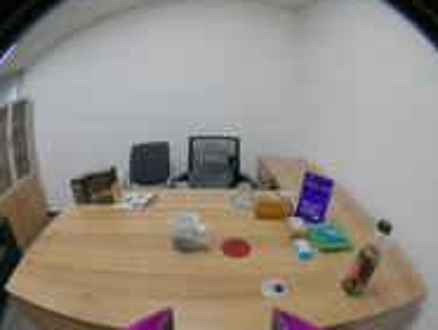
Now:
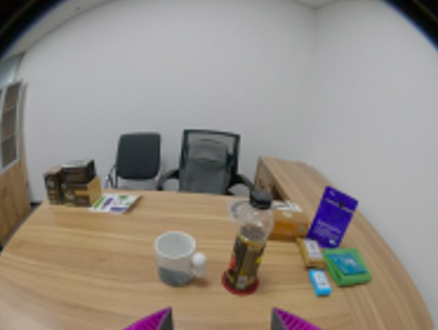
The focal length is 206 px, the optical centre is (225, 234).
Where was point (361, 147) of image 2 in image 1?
[347, 137]
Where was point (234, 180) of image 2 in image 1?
[237, 179]
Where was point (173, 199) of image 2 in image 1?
[183, 194]
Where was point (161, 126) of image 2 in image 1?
[168, 135]
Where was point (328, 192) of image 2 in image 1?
[308, 176]
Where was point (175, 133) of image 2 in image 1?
[182, 141]
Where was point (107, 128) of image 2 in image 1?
[118, 140]
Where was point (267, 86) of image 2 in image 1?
[261, 90]
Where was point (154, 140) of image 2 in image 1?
[163, 148]
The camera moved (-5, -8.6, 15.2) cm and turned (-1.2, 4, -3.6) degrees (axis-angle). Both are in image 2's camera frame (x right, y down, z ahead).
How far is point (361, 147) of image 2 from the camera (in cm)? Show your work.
In image 1: (347, 137)
Lens distortion: too large to triangulate
Depth ~ 95.4 cm
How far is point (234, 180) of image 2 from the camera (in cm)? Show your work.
In image 1: (237, 179)
Lens distortion: small
Without the rotation = (237, 179) rotated by (1.2, -4, 3.6) degrees = (226, 175)
Disparity in x = 226 - 234 = -8 px, too small to triangulate
Depth ~ 150.3 cm
